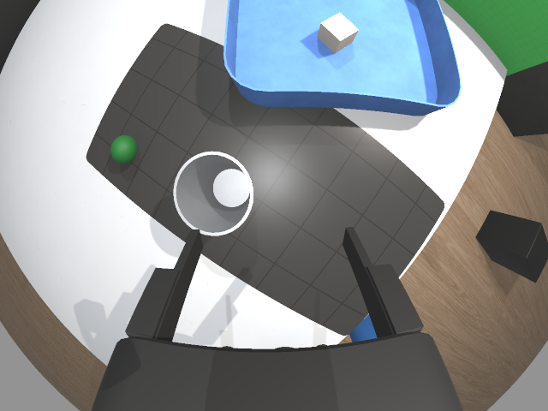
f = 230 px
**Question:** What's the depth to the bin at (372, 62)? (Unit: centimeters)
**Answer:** I'd say 25.0 cm.

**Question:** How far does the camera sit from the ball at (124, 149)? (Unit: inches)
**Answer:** The depth is 9.8 in.

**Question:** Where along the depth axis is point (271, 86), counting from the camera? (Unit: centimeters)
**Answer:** I'd estimate 26.2 cm.

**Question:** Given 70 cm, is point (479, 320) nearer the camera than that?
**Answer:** Nope.

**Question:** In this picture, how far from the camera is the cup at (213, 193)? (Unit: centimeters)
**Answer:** Maybe 28.2 cm.

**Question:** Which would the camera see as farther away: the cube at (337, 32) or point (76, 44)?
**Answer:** Point (76, 44) is deeper.

